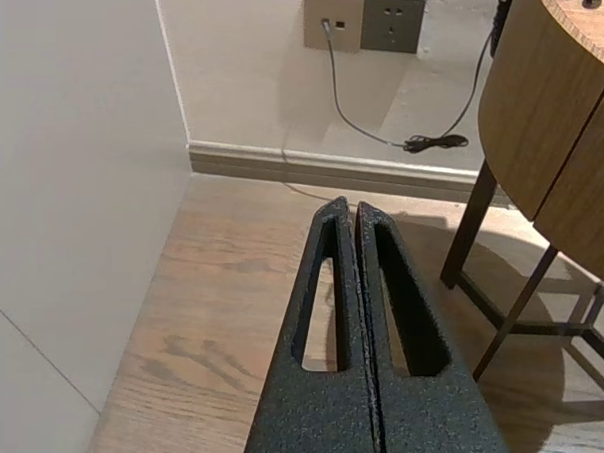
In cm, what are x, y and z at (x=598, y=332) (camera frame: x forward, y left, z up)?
(78.7, -46.1, -16.6)

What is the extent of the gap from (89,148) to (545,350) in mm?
741

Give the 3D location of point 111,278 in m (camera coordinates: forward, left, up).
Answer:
(0.742, 0.275, -0.076)

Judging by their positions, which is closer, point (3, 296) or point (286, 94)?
point (3, 296)

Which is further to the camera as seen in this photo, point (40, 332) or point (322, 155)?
point (322, 155)

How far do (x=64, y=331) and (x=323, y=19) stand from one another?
21.93 inches

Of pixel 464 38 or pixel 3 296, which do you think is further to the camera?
pixel 464 38

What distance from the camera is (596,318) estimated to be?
0.844 m

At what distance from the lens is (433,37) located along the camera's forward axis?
0.764 meters

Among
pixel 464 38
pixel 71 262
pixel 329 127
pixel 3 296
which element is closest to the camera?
pixel 3 296

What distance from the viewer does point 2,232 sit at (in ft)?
1.664

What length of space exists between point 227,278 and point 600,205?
637 millimetres

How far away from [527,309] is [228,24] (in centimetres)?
67.3

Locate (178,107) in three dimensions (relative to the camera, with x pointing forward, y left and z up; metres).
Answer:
(0.930, 0.222, 0.214)

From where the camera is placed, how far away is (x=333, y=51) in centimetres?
80.0

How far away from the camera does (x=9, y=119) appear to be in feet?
1.634

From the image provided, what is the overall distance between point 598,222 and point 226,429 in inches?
22.31

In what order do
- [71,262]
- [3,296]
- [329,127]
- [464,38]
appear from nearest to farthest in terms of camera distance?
[3,296] < [71,262] < [464,38] < [329,127]

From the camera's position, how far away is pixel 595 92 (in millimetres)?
339

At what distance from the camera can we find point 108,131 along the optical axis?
689mm

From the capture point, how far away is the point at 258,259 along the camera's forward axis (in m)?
0.920

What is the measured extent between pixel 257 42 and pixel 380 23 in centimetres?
19.5

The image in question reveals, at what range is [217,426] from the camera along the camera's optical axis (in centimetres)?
73.4
